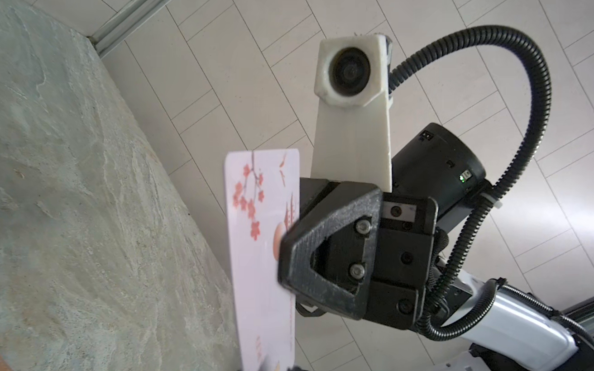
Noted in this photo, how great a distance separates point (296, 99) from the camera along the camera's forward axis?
26.68 inches

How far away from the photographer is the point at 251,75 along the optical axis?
26.52 inches

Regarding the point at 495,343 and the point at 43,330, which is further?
the point at 495,343

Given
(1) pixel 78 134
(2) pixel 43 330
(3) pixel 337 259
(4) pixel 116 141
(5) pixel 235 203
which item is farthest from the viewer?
(4) pixel 116 141

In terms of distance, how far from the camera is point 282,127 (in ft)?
2.235

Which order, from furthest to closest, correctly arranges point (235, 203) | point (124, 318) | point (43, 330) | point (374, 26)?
point (374, 26) → point (124, 318) → point (43, 330) → point (235, 203)

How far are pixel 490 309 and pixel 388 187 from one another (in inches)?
9.06

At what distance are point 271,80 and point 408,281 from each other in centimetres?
58.3

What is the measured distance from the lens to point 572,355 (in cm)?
34.5

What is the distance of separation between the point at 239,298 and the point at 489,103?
2.452 feet

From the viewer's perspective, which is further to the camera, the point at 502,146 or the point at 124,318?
the point at 502,146

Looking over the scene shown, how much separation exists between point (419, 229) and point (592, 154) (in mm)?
736

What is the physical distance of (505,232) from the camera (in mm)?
691

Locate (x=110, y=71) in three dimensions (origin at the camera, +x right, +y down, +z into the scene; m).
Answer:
(-0.423, -0.240, 0.662)

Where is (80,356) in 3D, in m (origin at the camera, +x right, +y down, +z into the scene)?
(-0.197, 0.146, 0.250)

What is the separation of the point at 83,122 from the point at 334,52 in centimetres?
42.9

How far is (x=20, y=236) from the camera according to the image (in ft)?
0.839

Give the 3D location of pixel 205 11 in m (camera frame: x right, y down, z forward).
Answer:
(-0.202, -0.351, 0.663)

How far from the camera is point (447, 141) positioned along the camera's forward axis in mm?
239

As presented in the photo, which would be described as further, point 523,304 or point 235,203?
point 523,304

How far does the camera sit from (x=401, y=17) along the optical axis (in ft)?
2.190

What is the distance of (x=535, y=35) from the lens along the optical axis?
2.193ft

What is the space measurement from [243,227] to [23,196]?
327mm
